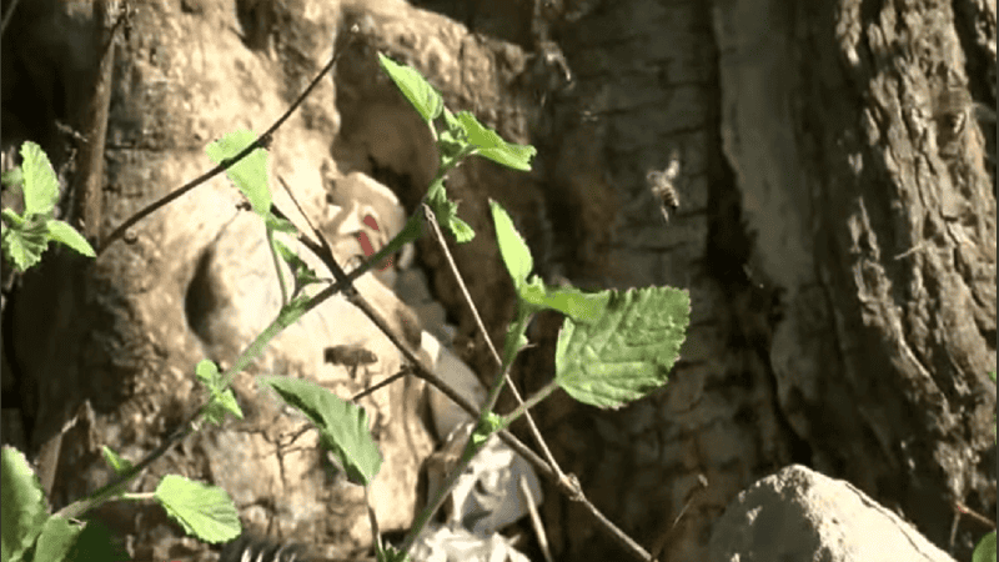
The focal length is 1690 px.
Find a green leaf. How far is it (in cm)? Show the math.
Position in the image: (623, 346)
Edge pixels: (565, 390), (689, 297)
Span in the image = √((689 − 565)² + (390 − 297)²) = 155 px
True span ≈ 3.6 cm
Depth = focal length × true span ÷ span in the image = 1690 × 3.6 ÷ 155 = 39.3 cm
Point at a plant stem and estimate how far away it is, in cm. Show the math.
Position in the image: (531, 402)
Edge pixels: (503, 423), (557, 382)
Span in the image = √((557 − 503)² + (423 − 382)²) = 68 px
True span ≈ 1.6 cm
Depth = focal length × true span ÷ span in the image = 1690 × 1.6 ÷ 68 = 39.8 cm
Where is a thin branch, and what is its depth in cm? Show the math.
Position in the image: (225, 164)
Edge pixels: (98, 254), (355, 36)
Span in the image = √((355 − 98)² + (254 − 36)²) = 337 px
True span ≈ 9.0 cm
Depth = focal length × true span ÷ span in the image = 1690 × 9.0 ÷ 337 = 45.1 cm
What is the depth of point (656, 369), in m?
0.388
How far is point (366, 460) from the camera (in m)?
0.394
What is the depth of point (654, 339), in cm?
39.2
